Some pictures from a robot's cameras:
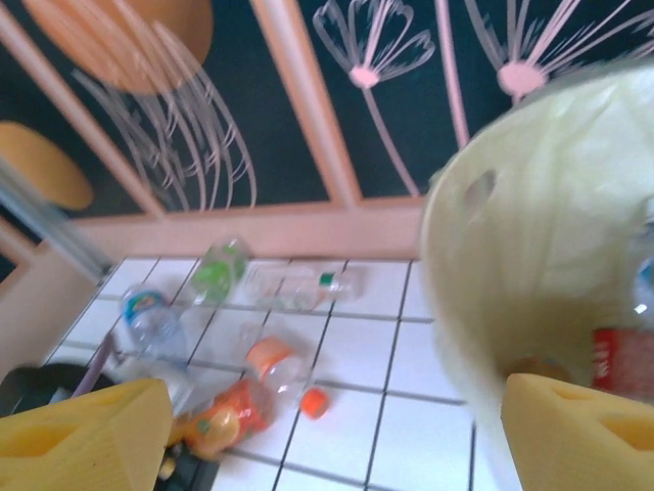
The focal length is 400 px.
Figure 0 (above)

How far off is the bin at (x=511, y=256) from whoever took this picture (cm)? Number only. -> 31.6
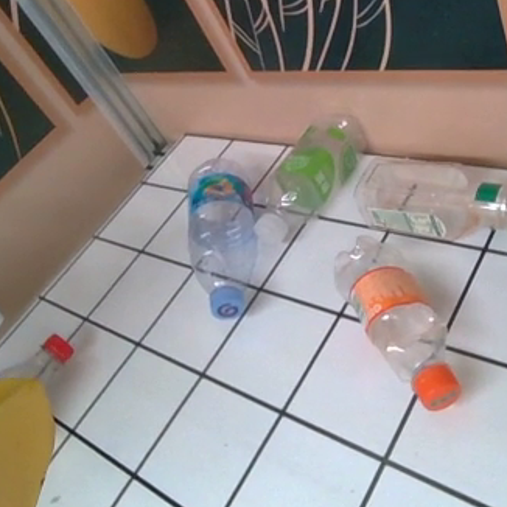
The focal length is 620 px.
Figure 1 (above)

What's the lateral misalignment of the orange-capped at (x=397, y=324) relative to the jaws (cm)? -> right: 6.6
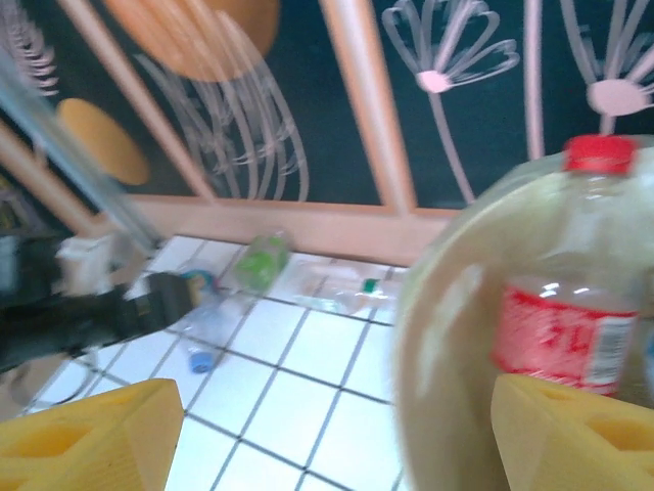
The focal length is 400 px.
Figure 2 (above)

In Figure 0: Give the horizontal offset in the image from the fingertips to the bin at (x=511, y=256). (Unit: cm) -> right: 14.2
